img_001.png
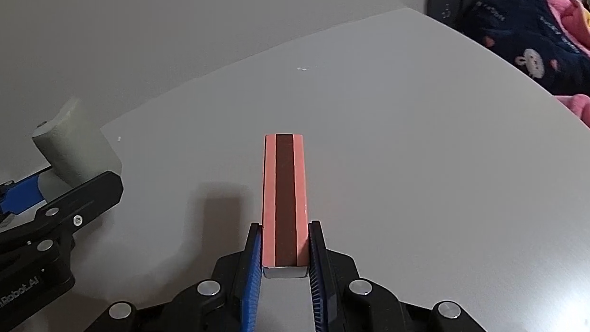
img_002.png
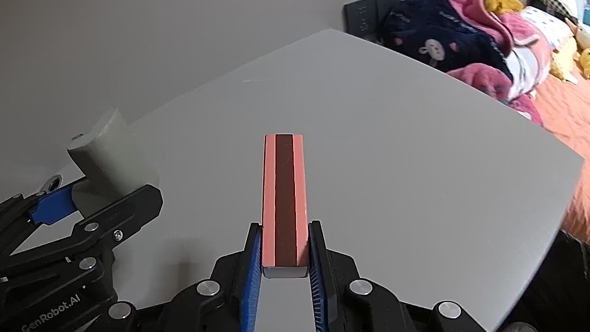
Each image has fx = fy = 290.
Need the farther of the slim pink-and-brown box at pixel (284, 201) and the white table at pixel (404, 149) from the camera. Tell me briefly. The farther one is the white table.
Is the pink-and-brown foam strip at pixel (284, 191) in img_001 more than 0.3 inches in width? Yep.
